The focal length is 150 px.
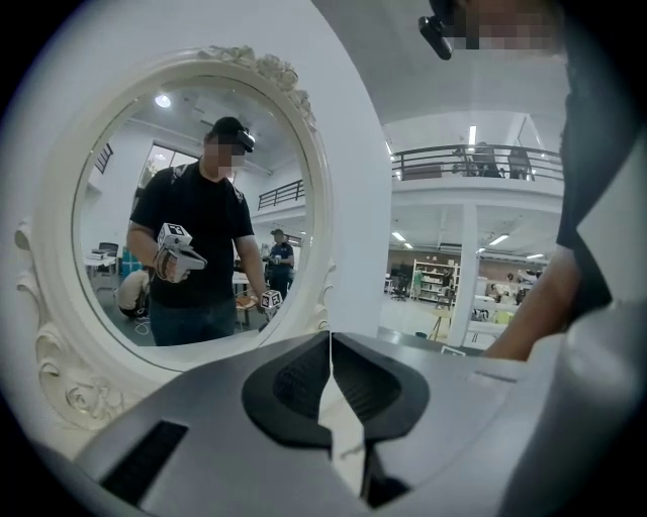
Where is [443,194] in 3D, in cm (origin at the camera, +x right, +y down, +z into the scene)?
(208.1, -112.8, 220.3)

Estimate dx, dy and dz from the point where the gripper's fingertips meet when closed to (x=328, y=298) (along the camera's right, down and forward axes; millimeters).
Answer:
(-2, 66, 329)

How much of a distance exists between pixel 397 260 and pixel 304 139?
628.4cm

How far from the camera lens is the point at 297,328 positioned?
0.352m

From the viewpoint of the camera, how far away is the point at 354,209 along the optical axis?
21.01 inches

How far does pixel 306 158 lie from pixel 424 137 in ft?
16.115

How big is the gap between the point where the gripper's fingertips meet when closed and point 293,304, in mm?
277

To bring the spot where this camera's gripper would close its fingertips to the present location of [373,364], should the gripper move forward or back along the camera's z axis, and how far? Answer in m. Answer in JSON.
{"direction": "back", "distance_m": 0.046}

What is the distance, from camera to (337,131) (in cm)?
40.4

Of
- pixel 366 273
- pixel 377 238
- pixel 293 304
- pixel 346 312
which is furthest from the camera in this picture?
pixel 377 238

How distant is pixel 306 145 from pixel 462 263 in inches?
110.36

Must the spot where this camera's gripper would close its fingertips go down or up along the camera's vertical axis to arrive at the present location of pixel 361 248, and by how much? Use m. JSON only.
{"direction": "up", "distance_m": 0.090}

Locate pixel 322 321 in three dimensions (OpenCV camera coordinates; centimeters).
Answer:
(-0.8, 19.0, 43.3)

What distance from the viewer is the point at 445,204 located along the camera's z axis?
221.7 cm

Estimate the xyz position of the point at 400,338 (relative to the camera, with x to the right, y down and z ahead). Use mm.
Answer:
(1340, 1454, 2387)

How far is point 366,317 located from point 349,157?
75.4 cm

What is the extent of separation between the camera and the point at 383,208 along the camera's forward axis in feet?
2.877

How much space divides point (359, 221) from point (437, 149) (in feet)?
11.578

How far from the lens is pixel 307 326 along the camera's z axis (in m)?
0.381

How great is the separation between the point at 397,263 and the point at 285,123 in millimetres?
6335

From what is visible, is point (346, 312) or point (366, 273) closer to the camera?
point (346, 312)

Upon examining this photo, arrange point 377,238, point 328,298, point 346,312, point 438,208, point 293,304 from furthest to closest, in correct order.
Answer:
point 438,208 → point 377,238 → point 346,312 → point 328,298 → point 293,304

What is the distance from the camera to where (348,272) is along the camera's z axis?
1.741ft

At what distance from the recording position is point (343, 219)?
0.471m

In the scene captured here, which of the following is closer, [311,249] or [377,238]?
[311,249]

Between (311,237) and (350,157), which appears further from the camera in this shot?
(350,157)

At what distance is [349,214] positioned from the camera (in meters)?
0.505
